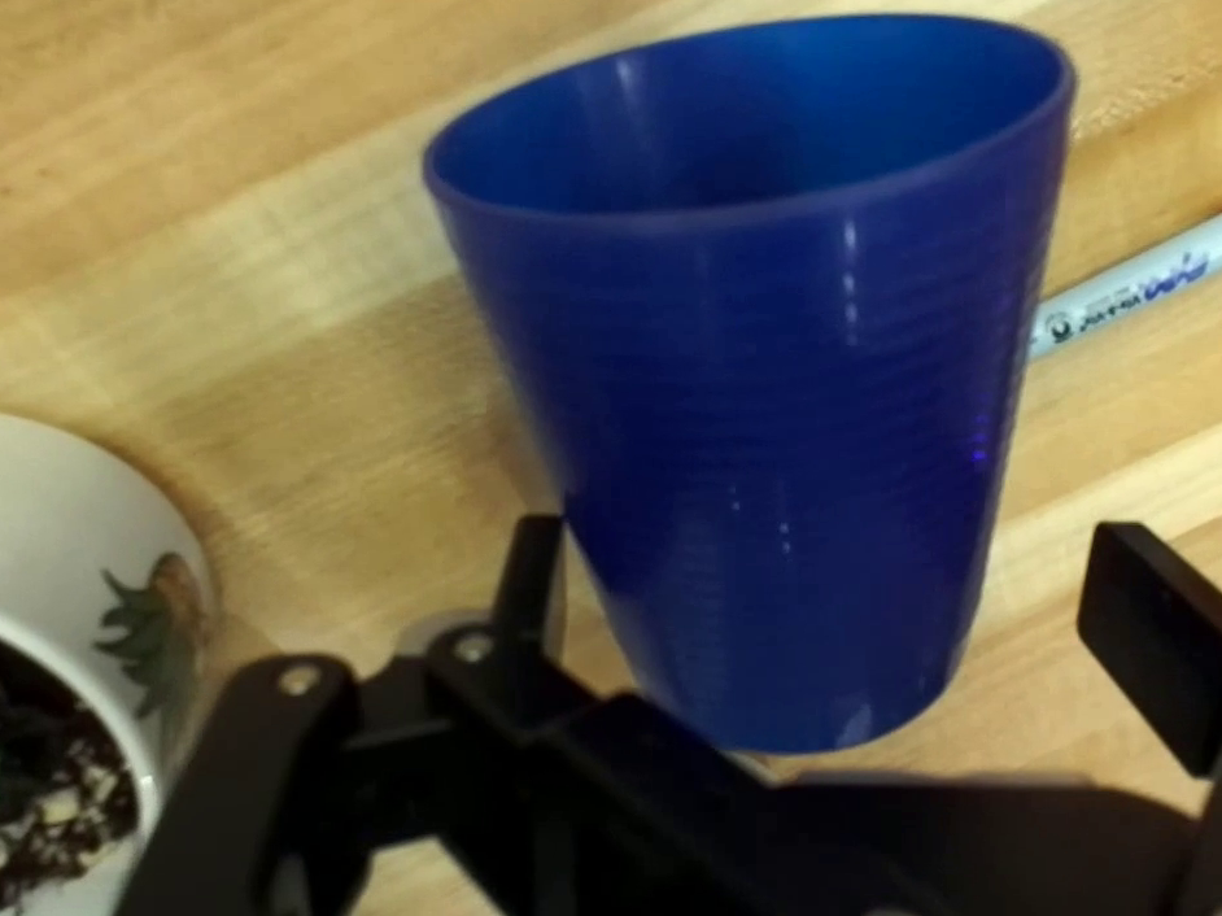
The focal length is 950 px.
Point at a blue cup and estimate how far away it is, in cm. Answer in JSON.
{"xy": [782, 382], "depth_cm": 10.4}
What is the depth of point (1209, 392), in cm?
21.6
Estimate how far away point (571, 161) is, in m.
0.150
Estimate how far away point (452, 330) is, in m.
0.175
